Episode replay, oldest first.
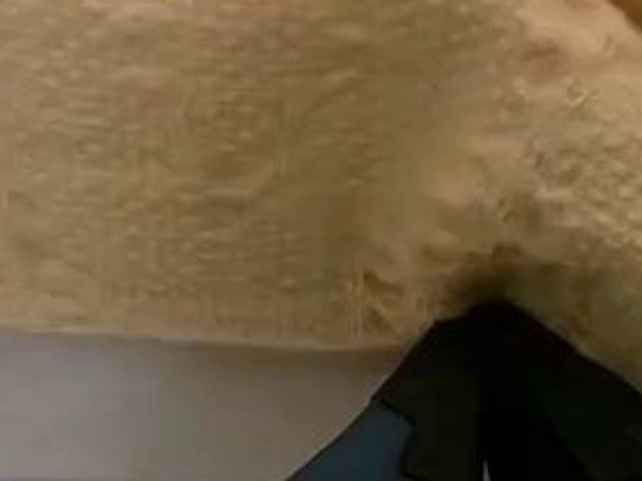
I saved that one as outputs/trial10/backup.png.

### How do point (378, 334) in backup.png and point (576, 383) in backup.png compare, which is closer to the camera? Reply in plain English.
Point (576, 383) in backup.png is closer.

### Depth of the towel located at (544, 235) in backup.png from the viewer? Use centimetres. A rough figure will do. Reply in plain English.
Looks like 8 centimetres.

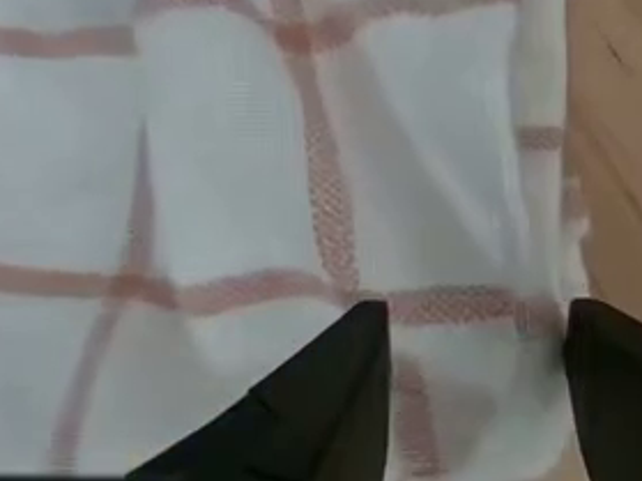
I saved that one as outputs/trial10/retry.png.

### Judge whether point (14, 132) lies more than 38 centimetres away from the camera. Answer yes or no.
No.

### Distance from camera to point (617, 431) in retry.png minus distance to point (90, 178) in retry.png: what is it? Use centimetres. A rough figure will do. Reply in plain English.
About -9 centimetres.

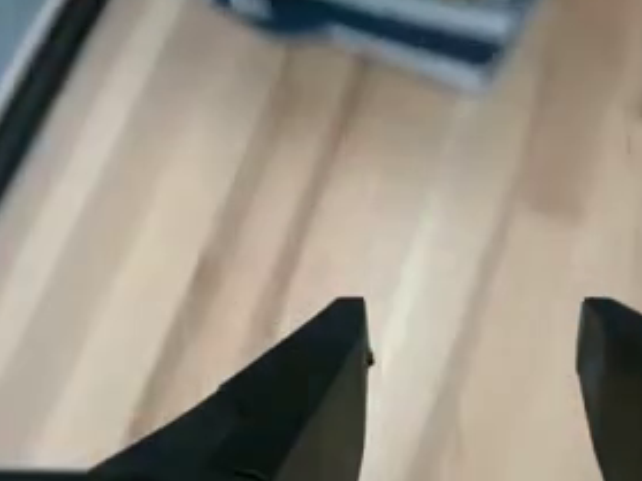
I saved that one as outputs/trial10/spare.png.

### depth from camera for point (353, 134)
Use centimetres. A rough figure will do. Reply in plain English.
It's about 49 centimetres away.

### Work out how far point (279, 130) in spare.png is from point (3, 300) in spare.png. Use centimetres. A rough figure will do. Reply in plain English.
Just about 20 centimetres.

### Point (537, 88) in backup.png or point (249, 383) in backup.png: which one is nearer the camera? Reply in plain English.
I'd say point (537, 88) in backup.png.

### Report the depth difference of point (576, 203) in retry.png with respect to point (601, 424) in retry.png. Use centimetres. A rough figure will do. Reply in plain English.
Point (576, 203) in retry.png is farther by 6 centimetres.

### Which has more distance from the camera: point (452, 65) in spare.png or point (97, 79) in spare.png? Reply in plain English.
I'd go with point (97, 79) in spare.png.

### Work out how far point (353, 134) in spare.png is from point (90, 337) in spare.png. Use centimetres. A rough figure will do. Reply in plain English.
Roughly 21 centimetres in a straight line.

